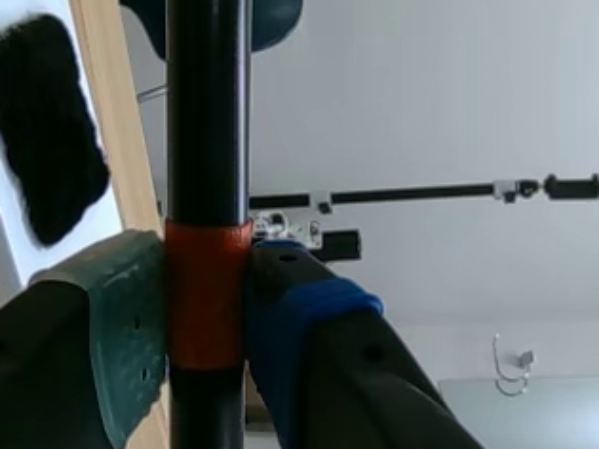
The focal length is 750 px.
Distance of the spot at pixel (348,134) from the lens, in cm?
approximately 192.7 centimeters
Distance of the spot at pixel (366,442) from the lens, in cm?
approximately 7.5 centimeters
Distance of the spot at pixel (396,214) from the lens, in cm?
approximately 207.3 centimeters
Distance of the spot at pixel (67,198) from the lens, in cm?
approximately 34.9 centimeters
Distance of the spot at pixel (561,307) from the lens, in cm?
approximately 222.0 centimeters
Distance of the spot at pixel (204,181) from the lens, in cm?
approximately 10.3 centimeters
